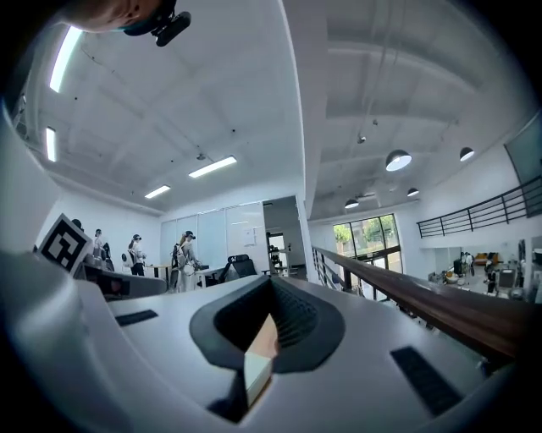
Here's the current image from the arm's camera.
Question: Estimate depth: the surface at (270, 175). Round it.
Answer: 11 feet

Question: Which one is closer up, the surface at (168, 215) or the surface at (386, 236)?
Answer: the surface at (168, 215)

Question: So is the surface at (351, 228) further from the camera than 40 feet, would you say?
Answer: nope

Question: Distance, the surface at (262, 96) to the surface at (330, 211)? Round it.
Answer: 16 feet

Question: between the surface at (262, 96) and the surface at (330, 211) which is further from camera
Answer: the surface at (330, 211)

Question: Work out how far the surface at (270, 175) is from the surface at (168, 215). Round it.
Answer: 13 feet

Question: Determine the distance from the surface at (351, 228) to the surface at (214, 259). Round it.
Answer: 19 feet

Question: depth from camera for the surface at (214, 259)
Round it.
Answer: 11 feet

